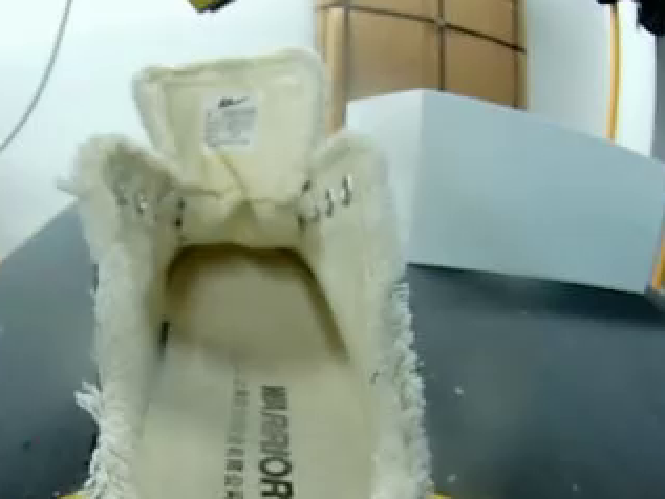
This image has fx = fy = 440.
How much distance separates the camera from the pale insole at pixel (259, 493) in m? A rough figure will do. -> The pale insole at pixel (259, 493) sits about 0.10 m away.
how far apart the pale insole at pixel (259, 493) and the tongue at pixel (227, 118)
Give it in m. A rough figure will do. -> Around 0.15 m.
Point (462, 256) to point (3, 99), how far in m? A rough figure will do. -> Close to 1.64 m.
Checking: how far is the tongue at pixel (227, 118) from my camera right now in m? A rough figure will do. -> That's 0.19 m.
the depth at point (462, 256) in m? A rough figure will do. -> 0.37 m from the camera.
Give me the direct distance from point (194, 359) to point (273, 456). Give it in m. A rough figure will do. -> About 0.05 m, straight-line.
